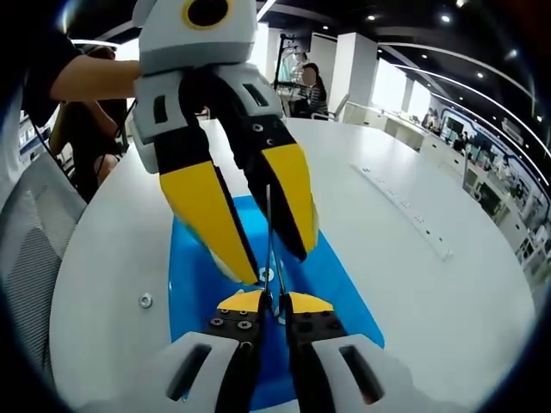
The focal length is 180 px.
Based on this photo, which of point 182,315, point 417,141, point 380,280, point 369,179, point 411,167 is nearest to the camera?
point 182,315

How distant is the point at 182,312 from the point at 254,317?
9.4 cm

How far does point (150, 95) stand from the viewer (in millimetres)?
65

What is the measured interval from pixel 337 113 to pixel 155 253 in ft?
7.26

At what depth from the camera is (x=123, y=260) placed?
153mm

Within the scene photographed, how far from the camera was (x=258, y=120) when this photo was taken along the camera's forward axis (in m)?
0.08

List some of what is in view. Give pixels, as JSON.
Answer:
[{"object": "tweezers", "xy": [269, 227]}]

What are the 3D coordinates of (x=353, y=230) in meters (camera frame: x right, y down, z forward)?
(0.104, 0.026, 0.230)

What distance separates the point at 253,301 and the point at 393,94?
221.90 inches

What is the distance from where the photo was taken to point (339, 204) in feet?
0.89

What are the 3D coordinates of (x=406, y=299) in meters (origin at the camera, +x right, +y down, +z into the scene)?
(0.148, 0.101, 0.149)

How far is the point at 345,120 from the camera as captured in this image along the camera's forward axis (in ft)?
10.66

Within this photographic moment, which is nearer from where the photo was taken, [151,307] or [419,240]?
[151,307]

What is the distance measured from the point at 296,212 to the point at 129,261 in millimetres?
202

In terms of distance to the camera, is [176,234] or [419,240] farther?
[419,240]

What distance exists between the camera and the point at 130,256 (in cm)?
16.0

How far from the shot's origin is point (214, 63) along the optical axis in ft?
0.28

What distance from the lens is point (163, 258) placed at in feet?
0.55
